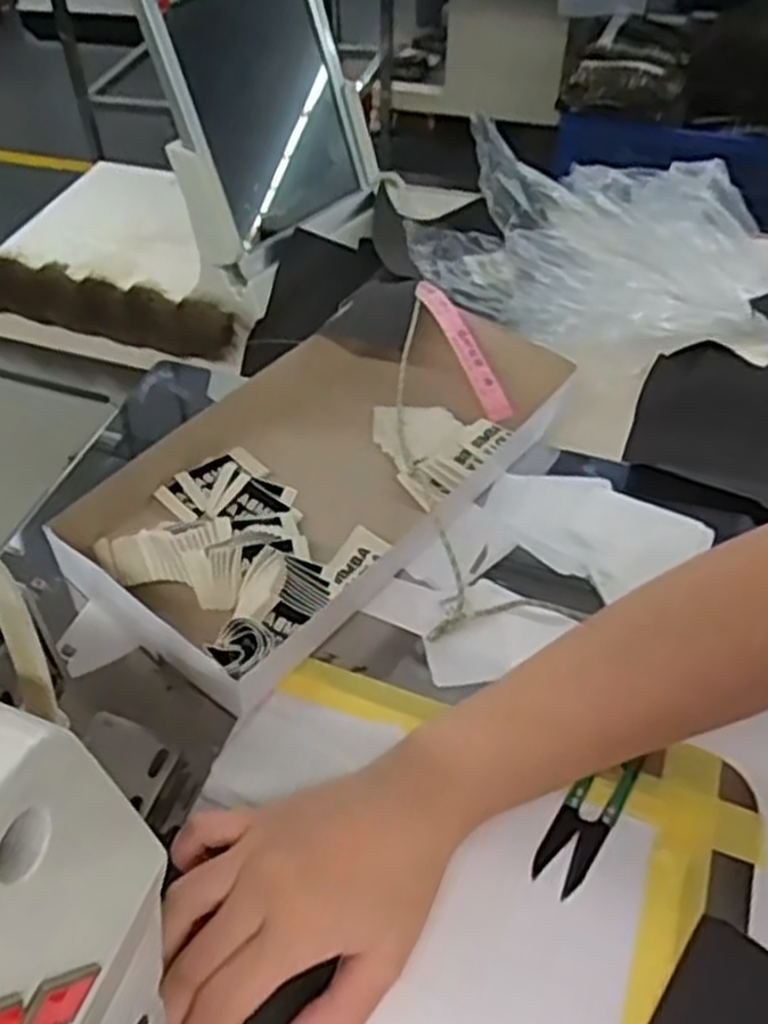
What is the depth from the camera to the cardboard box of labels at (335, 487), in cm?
53.4
